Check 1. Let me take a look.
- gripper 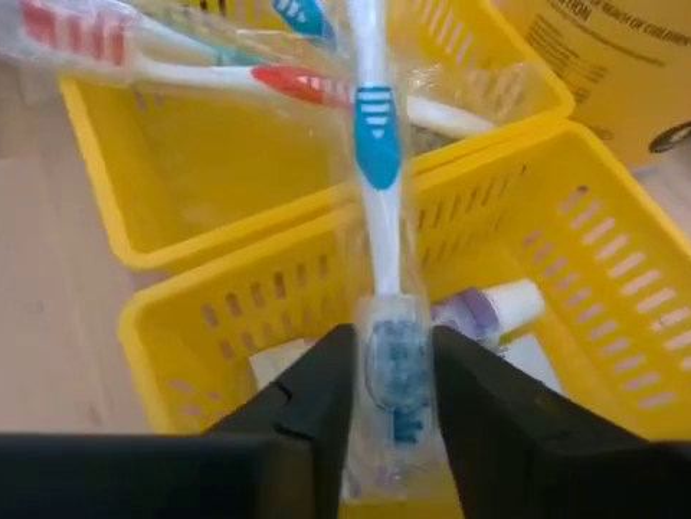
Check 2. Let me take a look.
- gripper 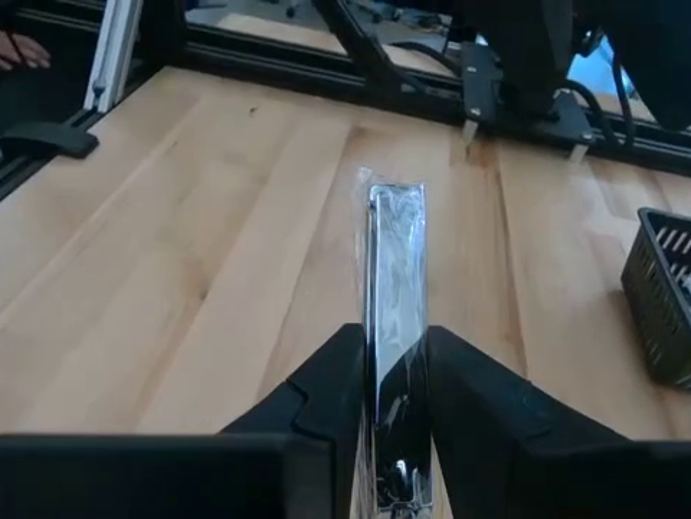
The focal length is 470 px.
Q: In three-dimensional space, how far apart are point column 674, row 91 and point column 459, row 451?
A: I'd say 4.6 in.
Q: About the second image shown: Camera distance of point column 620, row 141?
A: 17.7 in or so.
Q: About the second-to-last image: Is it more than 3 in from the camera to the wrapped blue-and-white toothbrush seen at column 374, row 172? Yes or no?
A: Yes.
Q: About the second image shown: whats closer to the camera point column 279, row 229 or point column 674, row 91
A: Point column 674, row 91, I think.
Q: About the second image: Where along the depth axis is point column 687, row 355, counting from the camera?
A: 9.2 in or so.
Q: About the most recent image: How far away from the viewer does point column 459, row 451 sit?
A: That's 3.1 in.
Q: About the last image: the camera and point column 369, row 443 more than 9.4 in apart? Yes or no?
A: No.
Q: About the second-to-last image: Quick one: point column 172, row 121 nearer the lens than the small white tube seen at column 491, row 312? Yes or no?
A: No.
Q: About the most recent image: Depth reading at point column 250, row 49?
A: Roughly 18.8 in from the viewpoint.
